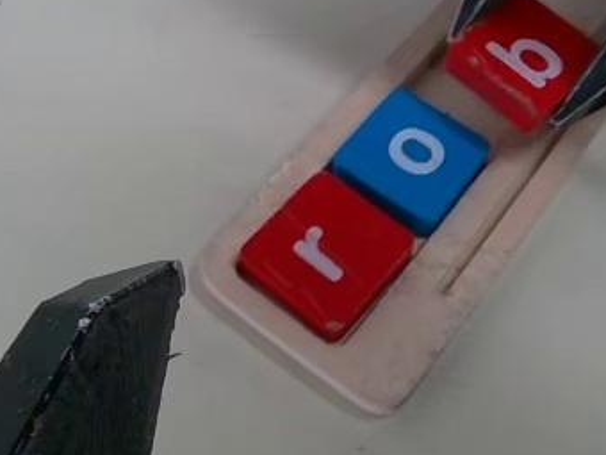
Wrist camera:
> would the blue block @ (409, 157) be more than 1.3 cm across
Yes.
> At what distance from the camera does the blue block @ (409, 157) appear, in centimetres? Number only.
17.7
